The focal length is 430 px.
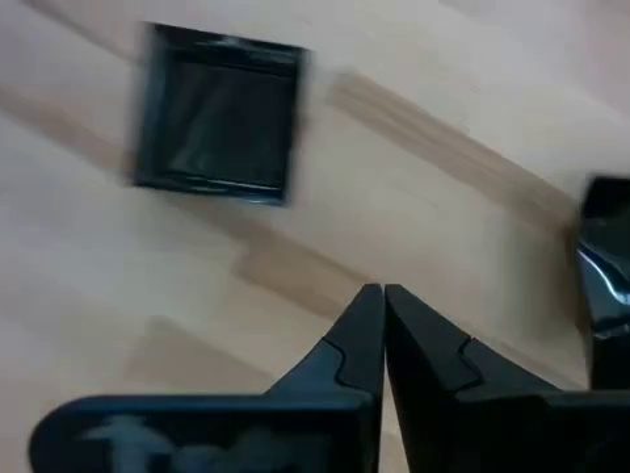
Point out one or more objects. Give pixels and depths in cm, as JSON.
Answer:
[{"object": "square plate", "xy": [219, 112], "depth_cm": 16.8}]

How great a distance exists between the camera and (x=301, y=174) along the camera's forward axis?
0.179 meters

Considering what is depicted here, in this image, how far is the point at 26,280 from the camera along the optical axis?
18.4 cm

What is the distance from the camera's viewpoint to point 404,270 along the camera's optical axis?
180 mm

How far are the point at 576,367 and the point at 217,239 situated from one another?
0.168 metres

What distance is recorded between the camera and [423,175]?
178 millimetres

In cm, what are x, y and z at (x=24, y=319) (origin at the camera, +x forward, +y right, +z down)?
(18.5, -11.9, 3.4)

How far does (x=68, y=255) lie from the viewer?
0.183m

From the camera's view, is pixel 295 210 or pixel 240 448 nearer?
pixel 240 448

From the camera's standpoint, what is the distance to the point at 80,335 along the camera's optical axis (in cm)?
18.5

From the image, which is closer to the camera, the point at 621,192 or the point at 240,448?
the point at 240,448

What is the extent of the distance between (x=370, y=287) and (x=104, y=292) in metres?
0.128

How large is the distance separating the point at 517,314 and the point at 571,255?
3.5 centimetres

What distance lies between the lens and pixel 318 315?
0.182 metres

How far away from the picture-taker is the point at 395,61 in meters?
0.175

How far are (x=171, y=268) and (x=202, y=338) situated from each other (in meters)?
0.032

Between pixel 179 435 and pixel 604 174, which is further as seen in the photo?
pixel 604 174

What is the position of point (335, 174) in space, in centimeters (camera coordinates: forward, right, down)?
(17.9, 0.9, -2.6)
